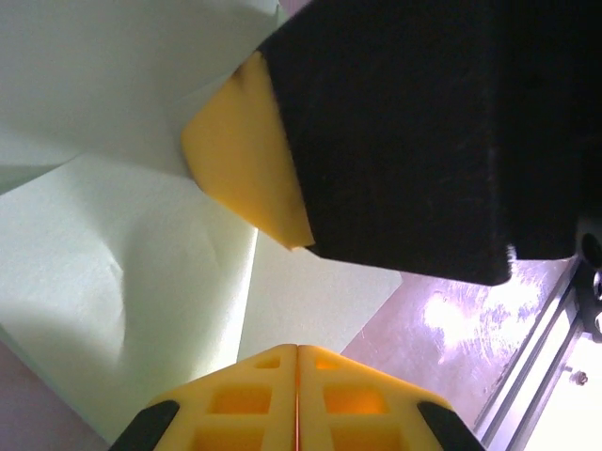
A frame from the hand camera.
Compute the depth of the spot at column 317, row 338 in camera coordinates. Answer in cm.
Roughly 11.9 centimeters

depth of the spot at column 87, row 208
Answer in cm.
Roughly 7.9 centimeters

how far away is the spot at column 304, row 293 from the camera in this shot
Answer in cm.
Roughly 11.5 centimeters

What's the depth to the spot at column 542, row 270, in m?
Roughly 0.214 meters

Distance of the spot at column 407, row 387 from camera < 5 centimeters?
No

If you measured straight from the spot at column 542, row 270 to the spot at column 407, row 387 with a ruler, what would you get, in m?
Roughly 0.191 meters

